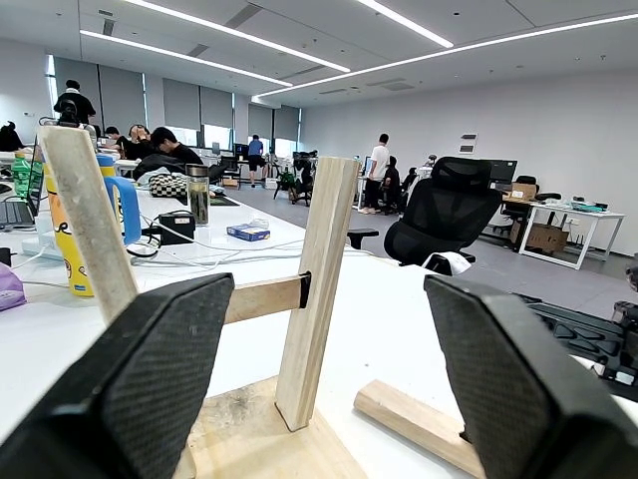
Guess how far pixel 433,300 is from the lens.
91 millimeters
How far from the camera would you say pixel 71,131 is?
139 millimeters
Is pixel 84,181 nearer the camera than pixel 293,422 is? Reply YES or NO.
YES
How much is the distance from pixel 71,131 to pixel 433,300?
173 millimeters
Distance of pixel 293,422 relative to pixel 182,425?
196 millimeters
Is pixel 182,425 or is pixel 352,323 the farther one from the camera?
pixel 352,323
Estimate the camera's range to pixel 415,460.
253 millimeters
